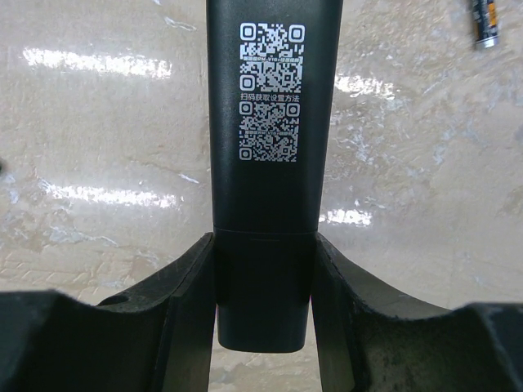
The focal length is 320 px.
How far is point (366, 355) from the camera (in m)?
0.064
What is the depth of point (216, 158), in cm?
10.9
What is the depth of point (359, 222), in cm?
19.9
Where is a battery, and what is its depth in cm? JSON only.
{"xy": [487, 20], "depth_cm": 16.2}
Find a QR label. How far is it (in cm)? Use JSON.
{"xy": [271, 48], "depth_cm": 9.0}
